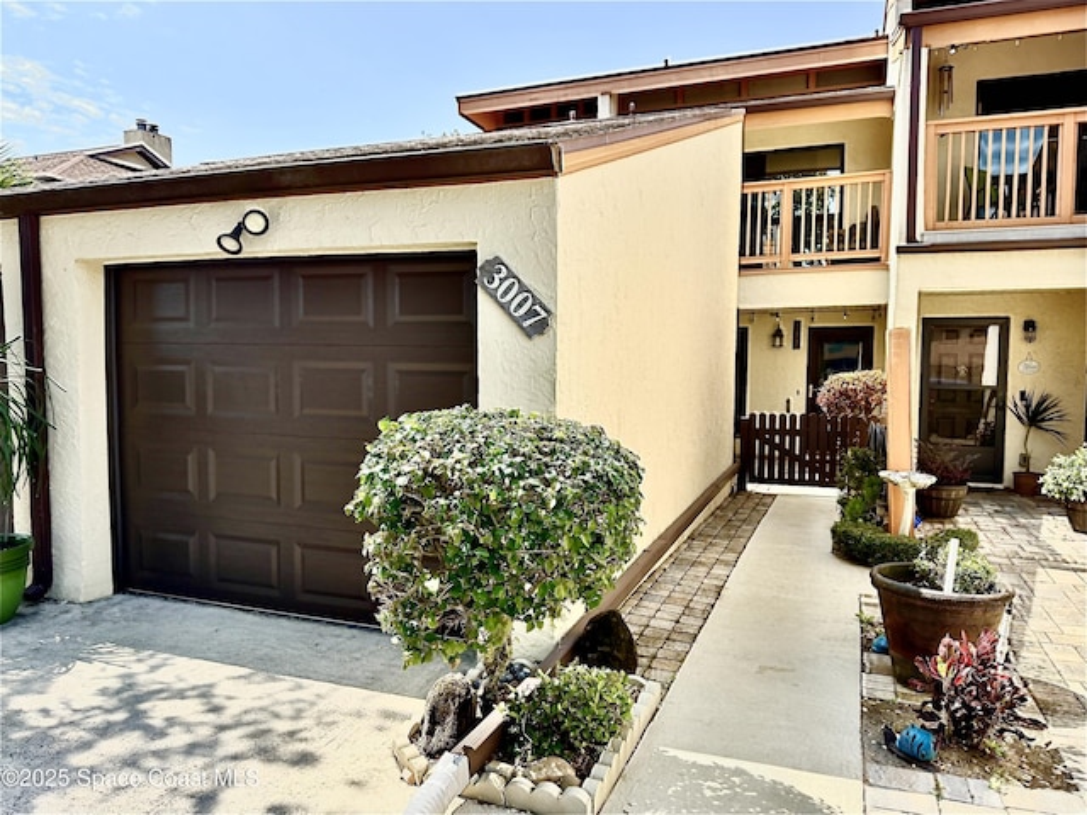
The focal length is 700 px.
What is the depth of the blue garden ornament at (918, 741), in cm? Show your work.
Endpoints: (895, 743), (936, 743)
Real span ~ 17.6 cm
Apparent span = 936 - 895 = 41 px
Distance = focal length * real span / apparent span = 700 * 17.6 / 41 = 300.5 cm
